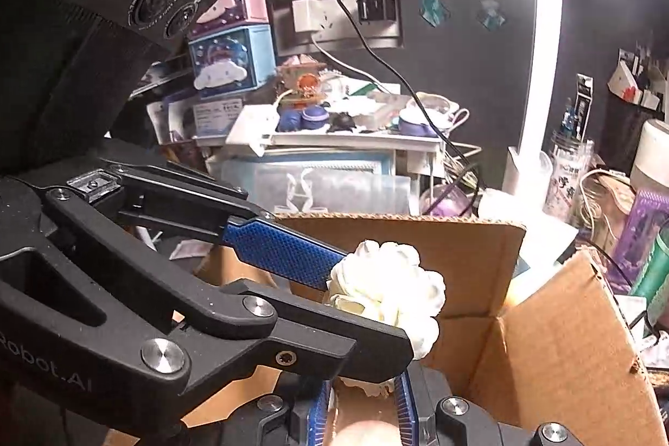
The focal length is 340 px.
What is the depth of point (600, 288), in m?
0.132
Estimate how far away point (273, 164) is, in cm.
37.1
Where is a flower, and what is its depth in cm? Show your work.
Position in the image: (383, 284)
Opposite edges: (343, 258), (435, 316)
Size in the image = sqrt((435 - 343)**2 + (316 - 258)**2) = 109 px
Physical size ~ 3.6 cm
Distance = focal length * physical size / size in the image = 340 * 3.6 / 109 = 11.2 cm
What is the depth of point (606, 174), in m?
0.363
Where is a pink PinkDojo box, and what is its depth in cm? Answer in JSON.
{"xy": [241, 2], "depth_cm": 30.4}
